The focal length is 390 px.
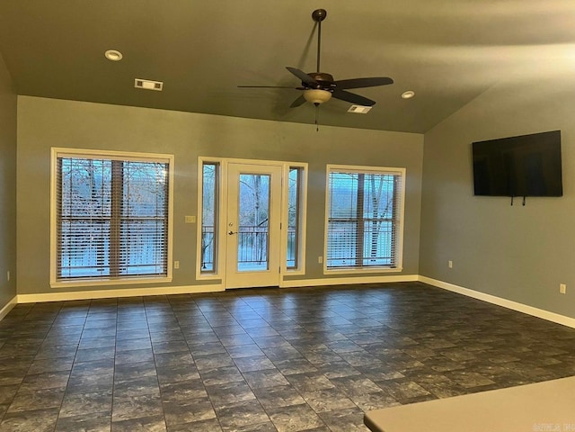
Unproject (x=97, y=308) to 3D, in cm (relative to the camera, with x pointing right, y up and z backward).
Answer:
(-239, -116, -490)

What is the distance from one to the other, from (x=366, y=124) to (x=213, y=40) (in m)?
3.15

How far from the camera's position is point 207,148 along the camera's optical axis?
584cm

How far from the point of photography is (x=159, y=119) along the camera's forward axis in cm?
559

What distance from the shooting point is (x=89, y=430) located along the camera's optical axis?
90.9 inches

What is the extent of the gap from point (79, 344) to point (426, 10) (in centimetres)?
465

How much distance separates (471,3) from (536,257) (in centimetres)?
322

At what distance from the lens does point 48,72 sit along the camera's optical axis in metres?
4.54

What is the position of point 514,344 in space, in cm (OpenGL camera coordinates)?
(231, -131, -397)

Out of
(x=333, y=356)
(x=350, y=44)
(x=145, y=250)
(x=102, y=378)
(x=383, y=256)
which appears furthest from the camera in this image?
(x=383, y=256)

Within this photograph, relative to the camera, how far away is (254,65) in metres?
4.66

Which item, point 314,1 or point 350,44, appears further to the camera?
point 350,44

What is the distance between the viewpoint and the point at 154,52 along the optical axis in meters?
4.32

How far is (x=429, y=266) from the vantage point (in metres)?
6.89

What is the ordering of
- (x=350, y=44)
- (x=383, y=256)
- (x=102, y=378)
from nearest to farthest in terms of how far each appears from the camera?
(x=102, y=378) → (x=350, y=44) → (x=383, y=256)

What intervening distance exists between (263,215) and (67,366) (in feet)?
11.8

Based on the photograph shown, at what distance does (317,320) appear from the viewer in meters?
4.61

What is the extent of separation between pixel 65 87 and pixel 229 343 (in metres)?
3.75

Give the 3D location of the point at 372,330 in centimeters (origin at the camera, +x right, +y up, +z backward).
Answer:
(94, -126, -429)

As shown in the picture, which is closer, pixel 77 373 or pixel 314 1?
pixel 77 373

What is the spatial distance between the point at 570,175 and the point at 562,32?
5.25 ft

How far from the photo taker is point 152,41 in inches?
163

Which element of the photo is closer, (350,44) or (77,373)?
(77,373)
